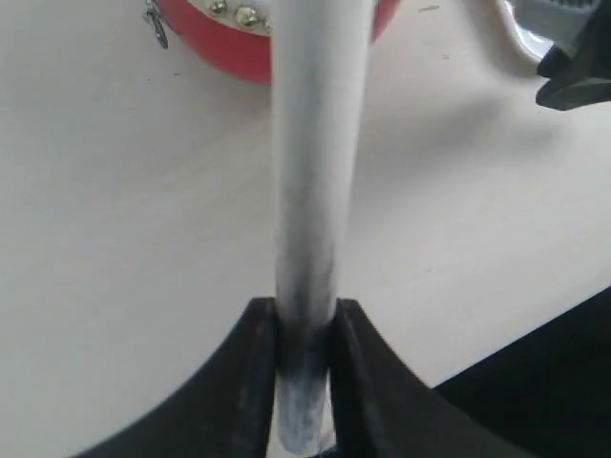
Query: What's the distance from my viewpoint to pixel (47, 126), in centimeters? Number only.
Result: 28.4
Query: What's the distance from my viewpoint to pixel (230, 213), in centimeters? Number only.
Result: 29.4
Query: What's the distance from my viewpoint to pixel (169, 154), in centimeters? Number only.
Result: 29.1
